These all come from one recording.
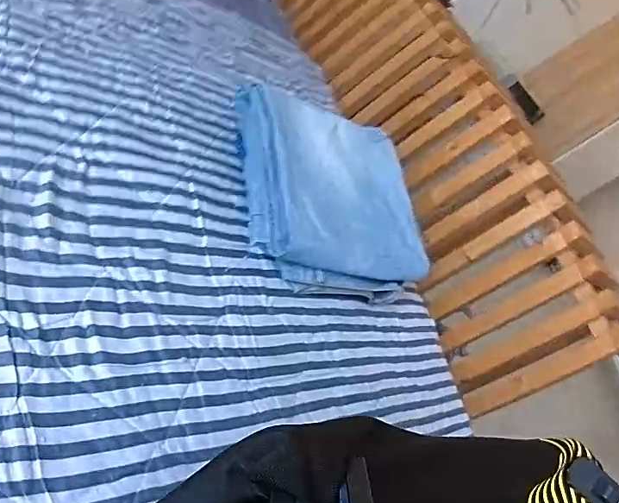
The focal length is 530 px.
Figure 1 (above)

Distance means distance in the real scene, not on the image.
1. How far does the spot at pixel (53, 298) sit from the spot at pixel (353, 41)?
About 812 mm.
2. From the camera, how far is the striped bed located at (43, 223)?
About 383 mm.
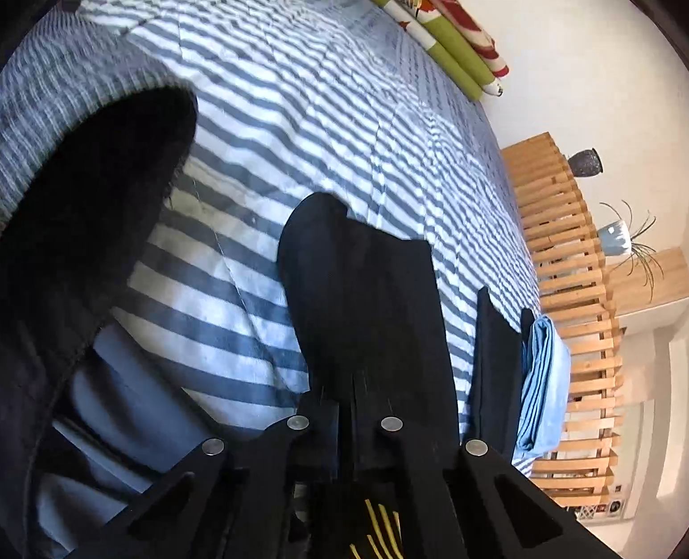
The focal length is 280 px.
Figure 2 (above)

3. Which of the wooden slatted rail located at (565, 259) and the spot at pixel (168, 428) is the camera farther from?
The wooden slatted rail located at (565, 259).
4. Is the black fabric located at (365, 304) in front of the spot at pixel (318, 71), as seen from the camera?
Yes.
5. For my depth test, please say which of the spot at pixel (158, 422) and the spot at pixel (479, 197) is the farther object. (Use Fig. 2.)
The spot at pixel (479, 197).
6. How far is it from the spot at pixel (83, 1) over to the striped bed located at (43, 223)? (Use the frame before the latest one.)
About 351 mm.
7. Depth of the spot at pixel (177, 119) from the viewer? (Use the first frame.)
About 583 mm.
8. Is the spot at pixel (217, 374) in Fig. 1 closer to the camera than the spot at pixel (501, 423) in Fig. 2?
No.
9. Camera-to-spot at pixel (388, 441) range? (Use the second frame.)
About 67 mm.
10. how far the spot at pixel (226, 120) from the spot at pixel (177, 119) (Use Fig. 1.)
About 91 mm.
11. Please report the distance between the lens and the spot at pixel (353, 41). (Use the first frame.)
About 985 mm.
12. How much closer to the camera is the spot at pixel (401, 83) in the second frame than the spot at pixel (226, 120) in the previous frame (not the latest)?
327 mm.
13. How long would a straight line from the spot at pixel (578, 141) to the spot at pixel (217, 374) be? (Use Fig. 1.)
About 3012 mm.
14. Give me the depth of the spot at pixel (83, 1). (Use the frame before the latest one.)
About 568 mm.
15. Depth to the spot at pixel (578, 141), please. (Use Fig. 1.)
About 2829 mm.
